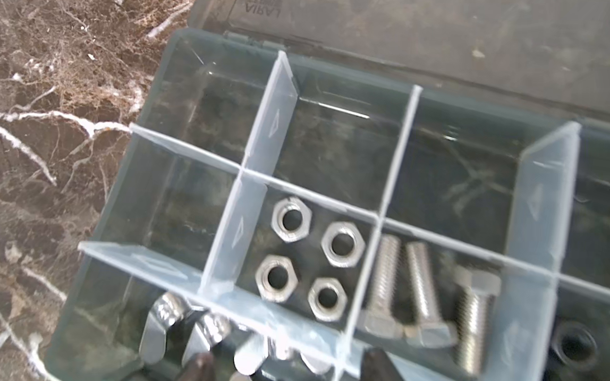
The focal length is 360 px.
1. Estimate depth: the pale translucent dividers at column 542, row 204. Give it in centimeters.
17.7 cm
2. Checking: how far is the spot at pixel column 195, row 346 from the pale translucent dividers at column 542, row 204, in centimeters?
19.7 cm
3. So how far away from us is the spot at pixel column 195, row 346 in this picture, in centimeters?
21.3 cm
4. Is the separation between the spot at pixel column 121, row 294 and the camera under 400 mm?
Yes
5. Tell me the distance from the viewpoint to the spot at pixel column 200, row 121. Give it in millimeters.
251 mm
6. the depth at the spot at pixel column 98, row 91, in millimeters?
269 mm
